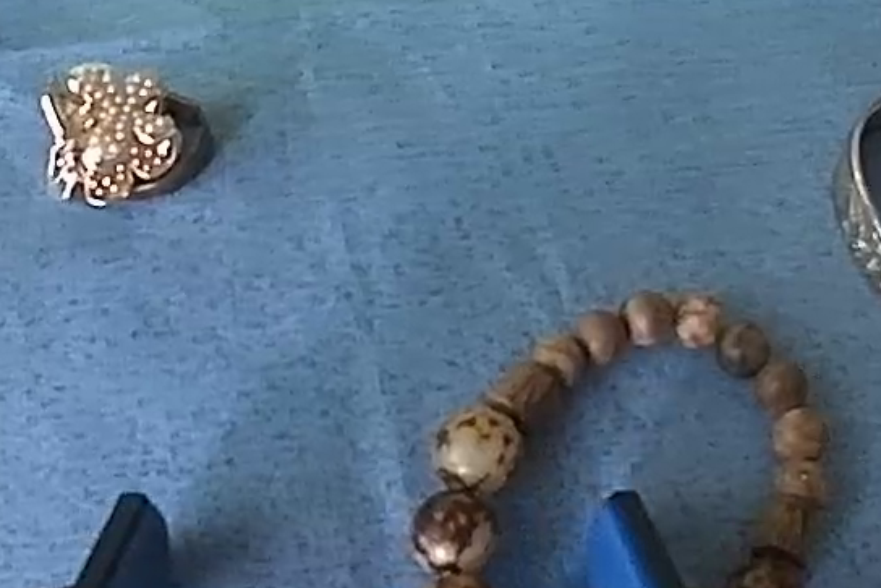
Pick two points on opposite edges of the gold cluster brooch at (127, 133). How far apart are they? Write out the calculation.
Actual size ≈ 2.1 cm
Edges: (121, 70), (135, 199)
Size in the image = sqrt((135 - 121)^2 + (199 - 70)^2) = 130 px
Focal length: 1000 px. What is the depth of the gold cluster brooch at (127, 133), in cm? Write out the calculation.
Distance = focal length * actual size / size in the image = 1000 * 2.1 / 130 = 16.2 cm
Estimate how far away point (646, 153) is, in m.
0.17
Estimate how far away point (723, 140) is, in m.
0.17
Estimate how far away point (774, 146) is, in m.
0.17
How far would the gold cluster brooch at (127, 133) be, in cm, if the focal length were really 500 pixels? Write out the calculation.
Distance = focal length * actual size / size in the image = 500 * 2.1 / 130 = 8.1 cm
